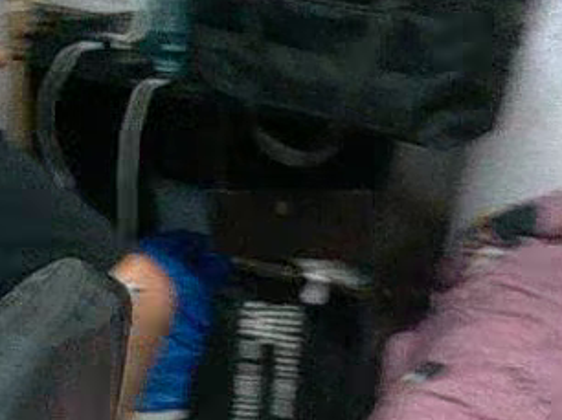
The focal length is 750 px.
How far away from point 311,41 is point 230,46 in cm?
12.0

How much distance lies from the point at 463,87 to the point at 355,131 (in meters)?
0.149

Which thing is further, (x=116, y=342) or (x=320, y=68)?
(x=320, y=68)

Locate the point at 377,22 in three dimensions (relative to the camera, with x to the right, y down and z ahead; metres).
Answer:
(0.119, -0.226, 0.925)

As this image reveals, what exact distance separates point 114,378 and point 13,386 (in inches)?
1.15

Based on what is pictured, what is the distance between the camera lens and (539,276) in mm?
1055

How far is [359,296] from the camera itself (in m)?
1.097

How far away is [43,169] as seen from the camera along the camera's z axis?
0.896 m

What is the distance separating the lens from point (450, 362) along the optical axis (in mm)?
865

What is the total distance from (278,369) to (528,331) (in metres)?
0.417

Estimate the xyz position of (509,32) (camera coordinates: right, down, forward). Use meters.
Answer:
(0.289, -0.223, 0.950)

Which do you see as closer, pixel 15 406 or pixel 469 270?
pixel 15 406

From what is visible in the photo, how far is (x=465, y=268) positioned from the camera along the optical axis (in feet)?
3.975

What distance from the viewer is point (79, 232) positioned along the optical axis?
0.869 m

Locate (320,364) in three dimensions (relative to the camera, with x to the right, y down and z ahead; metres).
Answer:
(0.063, 0.244, 1.163)

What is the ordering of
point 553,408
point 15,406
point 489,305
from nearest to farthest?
point 15,406, point 553,408, point 489,305

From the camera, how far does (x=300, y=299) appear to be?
1143 millimetres

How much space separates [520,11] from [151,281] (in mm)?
581

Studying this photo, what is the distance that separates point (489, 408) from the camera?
78.1 cm

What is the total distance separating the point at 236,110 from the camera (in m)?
1.069

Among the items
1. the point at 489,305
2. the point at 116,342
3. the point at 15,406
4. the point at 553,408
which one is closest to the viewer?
the point at 15,406

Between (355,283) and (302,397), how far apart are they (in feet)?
0.723
